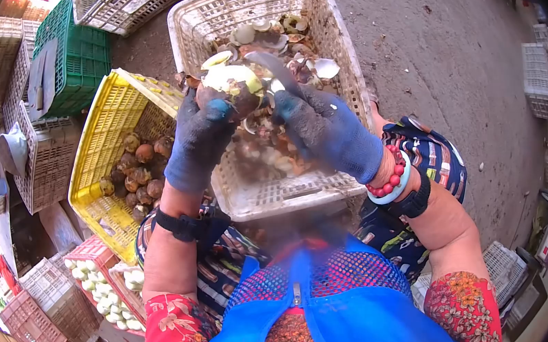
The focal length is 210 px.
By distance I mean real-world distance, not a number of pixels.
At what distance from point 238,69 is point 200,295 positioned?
1.200 feet

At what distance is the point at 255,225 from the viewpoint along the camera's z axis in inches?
30.72

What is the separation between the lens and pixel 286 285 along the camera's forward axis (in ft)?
0.793

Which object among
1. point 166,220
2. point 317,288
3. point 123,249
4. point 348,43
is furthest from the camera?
point 123,249

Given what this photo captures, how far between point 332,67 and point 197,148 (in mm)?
402

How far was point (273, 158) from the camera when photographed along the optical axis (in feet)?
1.880

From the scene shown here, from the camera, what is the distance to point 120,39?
57.9 centimetres

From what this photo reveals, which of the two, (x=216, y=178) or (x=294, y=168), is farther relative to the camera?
(x=294, y=168)

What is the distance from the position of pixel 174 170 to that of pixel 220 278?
22.6 centimetres

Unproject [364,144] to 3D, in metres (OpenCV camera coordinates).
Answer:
(0.090, -0.027, 0.198)

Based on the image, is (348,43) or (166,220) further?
(348,43)

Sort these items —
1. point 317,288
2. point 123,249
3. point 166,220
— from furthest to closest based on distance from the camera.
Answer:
point 123,249
point 166,220
point 317,288

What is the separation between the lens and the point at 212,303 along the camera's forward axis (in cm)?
33.0

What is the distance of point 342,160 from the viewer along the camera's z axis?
201 mm

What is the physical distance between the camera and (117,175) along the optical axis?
0.653 metres

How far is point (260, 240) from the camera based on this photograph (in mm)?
774

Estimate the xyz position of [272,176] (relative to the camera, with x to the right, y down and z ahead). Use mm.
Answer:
(-4, 16, 636)

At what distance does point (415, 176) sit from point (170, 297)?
0.355m

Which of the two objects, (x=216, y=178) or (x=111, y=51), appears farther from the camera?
(x=111, y=51)

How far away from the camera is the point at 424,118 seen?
67.3 centimetres

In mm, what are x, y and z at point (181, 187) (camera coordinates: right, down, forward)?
(-113, 20, 244)

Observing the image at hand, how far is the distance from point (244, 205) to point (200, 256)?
0.183 m

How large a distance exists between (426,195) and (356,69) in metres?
0.280
